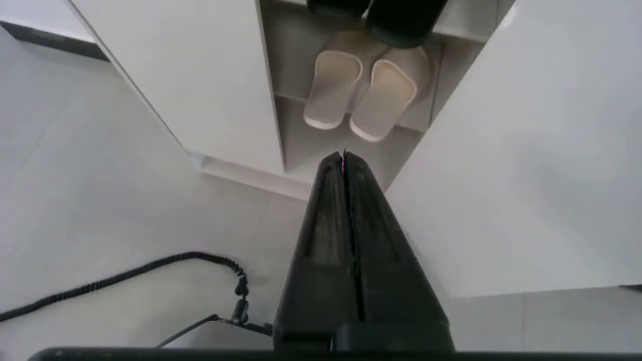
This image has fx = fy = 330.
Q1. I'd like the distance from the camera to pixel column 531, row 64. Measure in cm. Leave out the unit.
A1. 36

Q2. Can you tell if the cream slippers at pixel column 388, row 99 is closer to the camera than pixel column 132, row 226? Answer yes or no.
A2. Yes.

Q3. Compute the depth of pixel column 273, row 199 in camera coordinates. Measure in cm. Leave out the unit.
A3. 101

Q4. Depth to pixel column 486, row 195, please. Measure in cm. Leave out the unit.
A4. 52

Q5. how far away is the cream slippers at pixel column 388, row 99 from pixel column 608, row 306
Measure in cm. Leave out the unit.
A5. 91

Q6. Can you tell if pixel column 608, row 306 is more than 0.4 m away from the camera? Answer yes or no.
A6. Yes.

